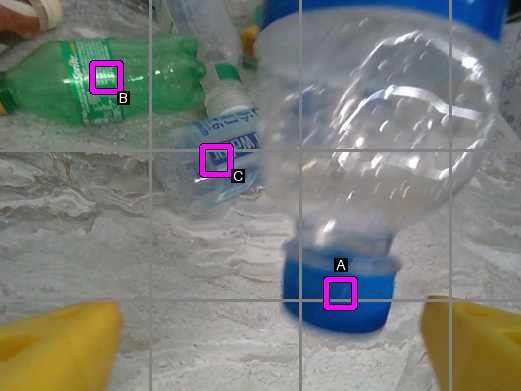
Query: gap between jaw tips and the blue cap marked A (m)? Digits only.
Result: 0.026
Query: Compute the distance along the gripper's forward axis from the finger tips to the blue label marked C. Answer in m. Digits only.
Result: 0.142
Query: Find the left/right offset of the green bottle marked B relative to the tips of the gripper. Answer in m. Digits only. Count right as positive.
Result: -0.114
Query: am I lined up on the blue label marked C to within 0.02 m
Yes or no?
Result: No
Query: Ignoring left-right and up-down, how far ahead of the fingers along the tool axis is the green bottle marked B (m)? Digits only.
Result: 0.165
